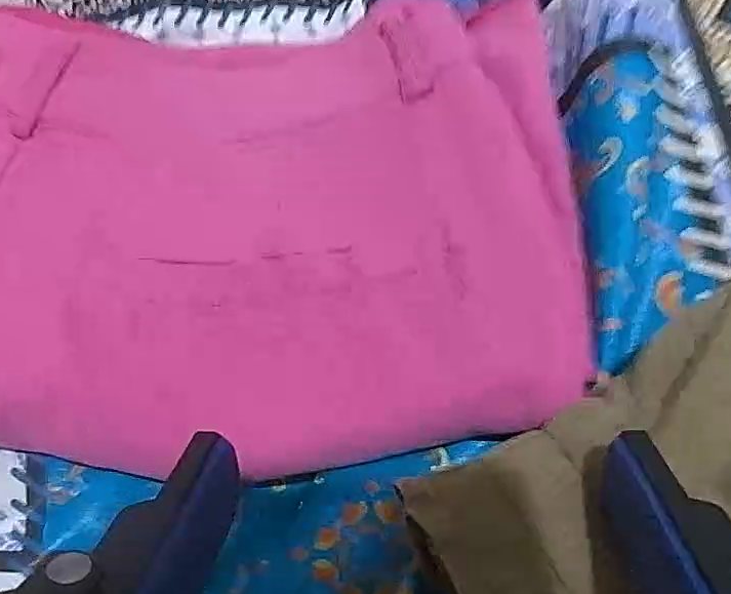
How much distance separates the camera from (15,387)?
0.555ft

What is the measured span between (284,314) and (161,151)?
0.267ft

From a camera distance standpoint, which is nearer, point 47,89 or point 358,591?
point 358,591

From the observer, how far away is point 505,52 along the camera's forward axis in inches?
7.73

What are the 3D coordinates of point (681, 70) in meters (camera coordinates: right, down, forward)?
(0.099, -0.072, 0.173)

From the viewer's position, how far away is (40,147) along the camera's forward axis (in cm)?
20.3

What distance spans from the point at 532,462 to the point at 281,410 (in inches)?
2.97

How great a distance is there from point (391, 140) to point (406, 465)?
3.87 inches

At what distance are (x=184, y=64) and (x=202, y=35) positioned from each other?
0.076 feet

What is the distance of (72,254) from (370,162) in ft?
0.33

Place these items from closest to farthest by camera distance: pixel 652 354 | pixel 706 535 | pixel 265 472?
1. pixel 706 535
2. pixel 652 354
3. pixel 265 472

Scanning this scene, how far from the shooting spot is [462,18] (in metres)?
0.22

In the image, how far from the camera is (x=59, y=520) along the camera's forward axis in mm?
172

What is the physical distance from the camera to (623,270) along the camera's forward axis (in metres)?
0.15

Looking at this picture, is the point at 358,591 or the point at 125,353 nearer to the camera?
the point at 358,591

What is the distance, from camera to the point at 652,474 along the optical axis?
3.62 inches

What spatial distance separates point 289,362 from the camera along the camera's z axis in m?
0.17

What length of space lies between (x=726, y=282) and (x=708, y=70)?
0.239 feet

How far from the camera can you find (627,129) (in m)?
0.16

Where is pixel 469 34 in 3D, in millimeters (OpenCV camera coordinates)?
(35, -92, 206)

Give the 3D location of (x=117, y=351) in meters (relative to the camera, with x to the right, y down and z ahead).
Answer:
(-0.075, 0.016, 0.179)

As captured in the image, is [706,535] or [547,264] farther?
[547,264]

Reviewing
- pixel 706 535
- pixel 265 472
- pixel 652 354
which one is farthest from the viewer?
pixel 265 472
